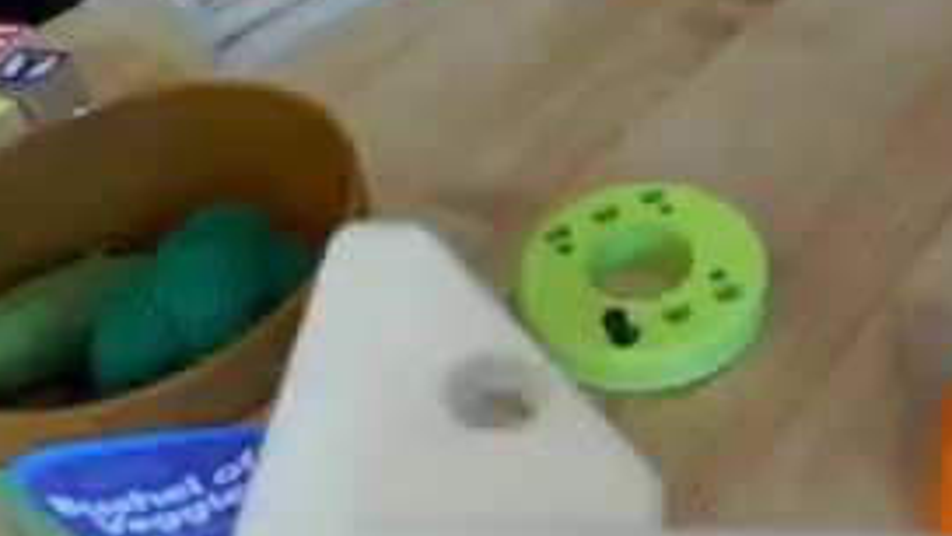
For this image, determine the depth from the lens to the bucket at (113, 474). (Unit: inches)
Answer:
13.0 inches
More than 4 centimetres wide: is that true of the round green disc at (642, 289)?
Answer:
yep
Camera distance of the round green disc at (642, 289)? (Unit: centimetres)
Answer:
46.1 centimetres
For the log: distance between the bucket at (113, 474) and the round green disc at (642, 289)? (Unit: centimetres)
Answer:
19.1 centimetres
